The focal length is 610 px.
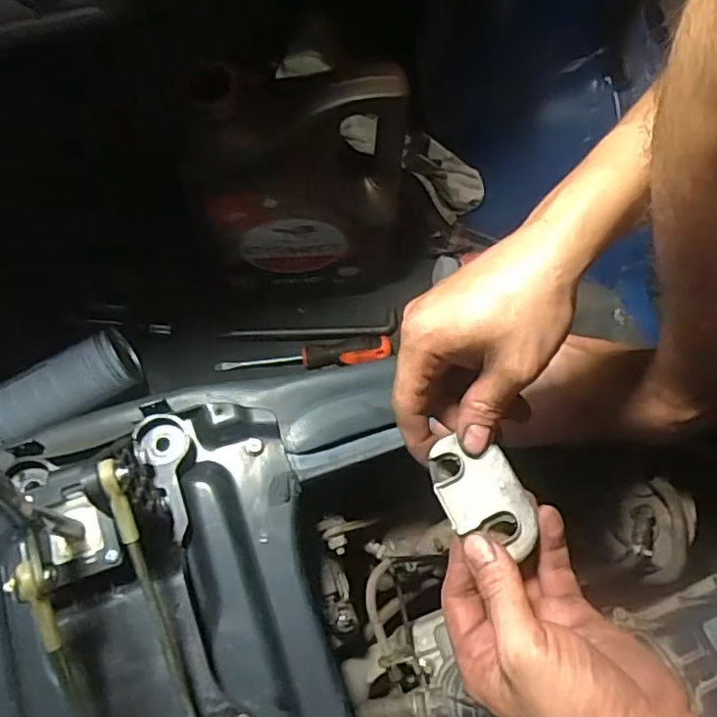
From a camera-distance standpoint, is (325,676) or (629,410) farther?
(629,410)

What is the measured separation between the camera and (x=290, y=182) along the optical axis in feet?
1.73

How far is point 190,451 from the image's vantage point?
431 mm

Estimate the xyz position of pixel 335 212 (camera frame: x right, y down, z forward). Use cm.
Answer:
(-2.2, -13.8, 57.3)

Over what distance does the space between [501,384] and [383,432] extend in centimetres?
16.9

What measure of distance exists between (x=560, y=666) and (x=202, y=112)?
0.43 metres

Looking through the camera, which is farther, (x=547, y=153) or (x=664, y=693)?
(x=547, y=153)

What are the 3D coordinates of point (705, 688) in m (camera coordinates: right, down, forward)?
(0.241, 0.229, 0.422)

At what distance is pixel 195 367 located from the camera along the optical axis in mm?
673

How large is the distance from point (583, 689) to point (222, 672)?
0.729 feet

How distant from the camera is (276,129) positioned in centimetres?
48.7

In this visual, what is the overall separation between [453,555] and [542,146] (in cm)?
54.4

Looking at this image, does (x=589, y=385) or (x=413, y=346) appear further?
(x=589, y=385)

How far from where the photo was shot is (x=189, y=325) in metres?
0.68

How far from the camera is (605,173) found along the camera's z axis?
29.4cm

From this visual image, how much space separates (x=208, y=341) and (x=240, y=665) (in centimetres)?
38.3

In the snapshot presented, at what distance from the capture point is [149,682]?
13.82 inches

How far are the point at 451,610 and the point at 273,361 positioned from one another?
417 mm

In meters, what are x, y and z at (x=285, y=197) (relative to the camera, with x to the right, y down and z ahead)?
(-0.065, -0.143, 0.541)

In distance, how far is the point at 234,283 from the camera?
2.213 feet

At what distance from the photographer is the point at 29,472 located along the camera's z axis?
16.37 inches

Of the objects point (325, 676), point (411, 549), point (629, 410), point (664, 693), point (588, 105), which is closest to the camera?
point (664, 693)

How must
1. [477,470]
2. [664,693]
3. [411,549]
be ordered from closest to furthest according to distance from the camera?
[664,693] < [477,470] < [411,549]
